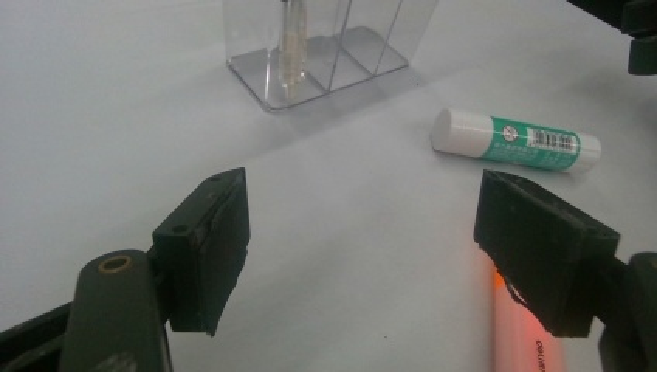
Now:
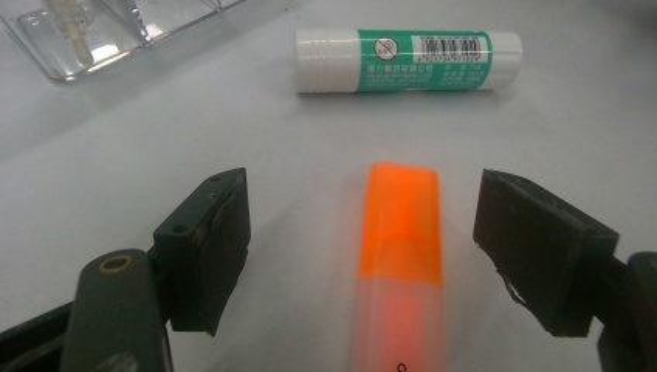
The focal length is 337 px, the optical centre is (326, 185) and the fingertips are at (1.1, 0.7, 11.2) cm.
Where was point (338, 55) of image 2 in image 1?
[478, 130]
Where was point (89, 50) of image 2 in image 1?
[296, 93]
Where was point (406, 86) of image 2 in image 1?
[515, 160]
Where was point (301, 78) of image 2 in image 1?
[447, 142]
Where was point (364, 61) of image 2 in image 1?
[494, 139]
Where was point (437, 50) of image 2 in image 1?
[543, 140]
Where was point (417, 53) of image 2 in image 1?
[530, 140]
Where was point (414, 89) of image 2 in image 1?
[519, 163]
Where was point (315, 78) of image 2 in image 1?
[458, 143]
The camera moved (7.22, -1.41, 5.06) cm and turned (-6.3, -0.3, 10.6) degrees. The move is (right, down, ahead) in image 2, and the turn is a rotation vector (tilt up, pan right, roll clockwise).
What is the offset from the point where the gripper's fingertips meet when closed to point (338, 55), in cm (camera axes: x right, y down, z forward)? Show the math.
Match in image 1: (478, 130)
Lens distortion: small
With the camera's turn undone = (478, 130) rotated by (6.3, 0.3, -10.6) degrees = (468, 63)
Shift in x = 468 - 338 = 130 px
Pixels from centre = 468 - 326 = 142 px
Depth = (focal length * move right - pixels from centre * move ahead) / shift = (337 * 7.22 - 142 * 5.06) / 130 = (2433.14 - 718.52) / 130 = 1714.62 / 130 = 13.2 cm
Right of the camera = (x - centre x) * depth / focal length = (338 - 326) * 13.2 / 337 = 0.5 cm
Down from the camera = (y - centre y) * depth / focal length = (55 - 185) * 13.2 / 337 = -5.1 cm
Offset = (right, down, depth) - fingertips = (0.5, -5.1, 13.2) - (1.1, 0.7, 11.2) = (-0.6, -5.8, 2.0) cm
Between the fingers? no
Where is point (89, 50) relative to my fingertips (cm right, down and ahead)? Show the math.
Match in image 1: (296, 93)
Lens distortion: small
With the camera's turn undone = (296, 93) rotated by (6.3, 0.3, -10.6) degrees = (276, 59)
Shift in x = 276 - 89 = 187 px
Pixels from centre = 276 - 326 = -50 px
Depth = (focal length * move right - pixels from centre * move ahead) / shift = (337 * 7.22 - (-50) * 5.06) / 187 = (2433.14 - (-253)) / 187 = 2686.14 / 187 = 14.4 cm
Right of the camera ≈ -10.3 cm
Down from the camera ≈ -5.8 cm
Offset = (right, down, depth) - fingertips = (-10.3, -5.8, 14.4) - (1.1, 0.7, 11.2) = (-11.4, -6.5, 3.2) cm
Between the fingers? no
